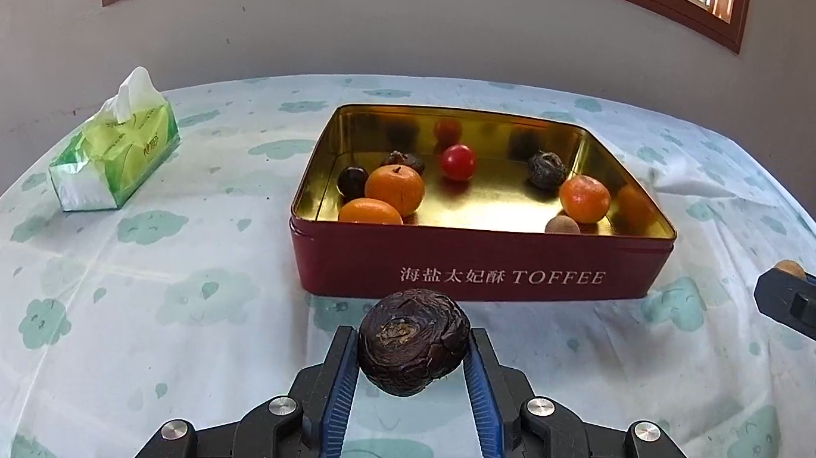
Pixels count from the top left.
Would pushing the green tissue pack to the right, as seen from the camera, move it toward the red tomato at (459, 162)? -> yes
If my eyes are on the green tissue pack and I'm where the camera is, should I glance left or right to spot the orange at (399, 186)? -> right
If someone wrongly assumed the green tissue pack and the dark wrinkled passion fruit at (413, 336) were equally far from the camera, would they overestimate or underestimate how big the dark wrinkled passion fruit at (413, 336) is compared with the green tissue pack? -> overestimate
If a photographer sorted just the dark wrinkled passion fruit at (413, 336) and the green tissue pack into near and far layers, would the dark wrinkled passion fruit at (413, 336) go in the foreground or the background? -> the foreground
